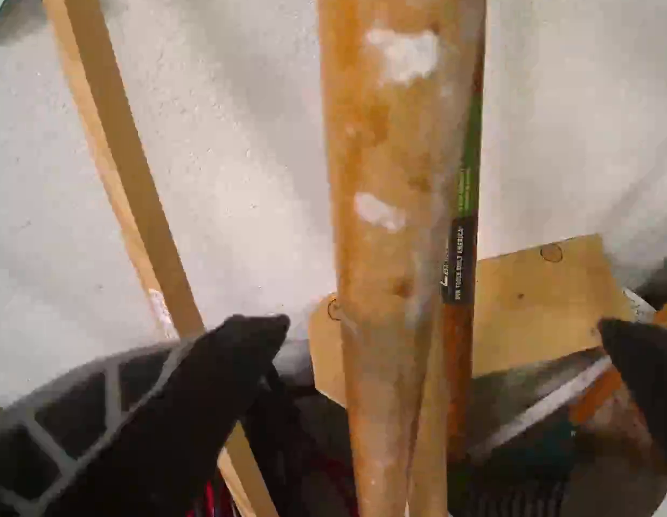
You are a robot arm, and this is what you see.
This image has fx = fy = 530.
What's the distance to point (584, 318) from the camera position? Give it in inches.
Point (584, 318) sits about 22.9 inches away.
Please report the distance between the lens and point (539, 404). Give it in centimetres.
I'd estimate 63.7 centimetres.
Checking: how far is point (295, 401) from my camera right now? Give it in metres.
That's 0.911 metres.
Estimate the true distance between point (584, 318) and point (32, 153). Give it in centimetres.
Estimated: 57.8 centimetres.
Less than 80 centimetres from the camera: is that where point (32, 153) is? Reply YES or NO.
YES
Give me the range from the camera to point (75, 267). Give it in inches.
About 21.6 inches from the camera.
